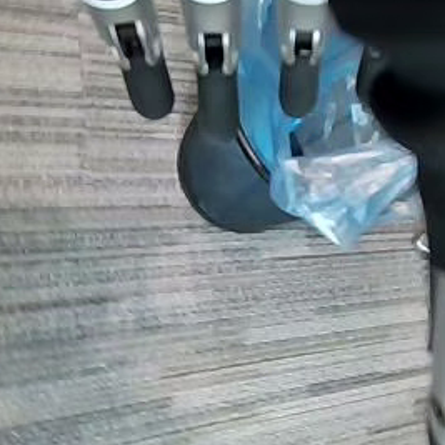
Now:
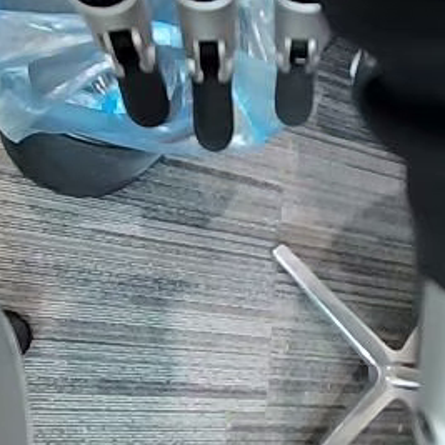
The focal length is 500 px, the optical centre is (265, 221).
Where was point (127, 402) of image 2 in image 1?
[333, 399]
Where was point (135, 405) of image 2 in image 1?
[340, 400]
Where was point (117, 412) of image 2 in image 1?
[328, 409]
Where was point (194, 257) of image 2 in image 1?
[353, 262]
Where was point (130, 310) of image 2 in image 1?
[317, 321]
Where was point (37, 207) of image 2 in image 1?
[227, 250]
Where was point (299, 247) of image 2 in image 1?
hidden
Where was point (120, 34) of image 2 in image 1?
on the gripper
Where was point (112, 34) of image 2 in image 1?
on the gripper
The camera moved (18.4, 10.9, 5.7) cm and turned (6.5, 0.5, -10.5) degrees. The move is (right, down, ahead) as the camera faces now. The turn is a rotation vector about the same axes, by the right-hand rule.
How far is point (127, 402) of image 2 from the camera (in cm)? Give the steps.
Match in image 1: (333, 399)
Lens distortion: small
With the camera's turn undone = (333, 399) rotated by (-6.5, -0.5, 10.5) degrees = (291, 475)
Disparity in x = 291 - 127 = 164 px
Pixels from centre = 291 - 265 = 26 px
Depth = (focal length × move right - pixels from centre × move ahead) / disparity = (500 × 18.4 - 26 × 5.7) / 164 = (9200 - 148.2) / 164 = 9051.8 / 164 = 55.2 cm
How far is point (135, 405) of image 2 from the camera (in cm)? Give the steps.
Match in image 1: (340, 400)
Lens distortion: small
With the camera's turn undone = (340, 400) rotated by (-6.5, -0.5, 10.5) degrees = (298, 478)
Disparity in x = 298 - 135 = 163 px
Pixels from centre = 298 - 265 = 33 px
Depth = (focal length × move right - pixels from centre × move ahead) / disparity = (500 × 18.4 - 33 × 5.7) / 163 = (9200 - 188.1) / 163 = 9011.9 / 163 = 55.3 cm
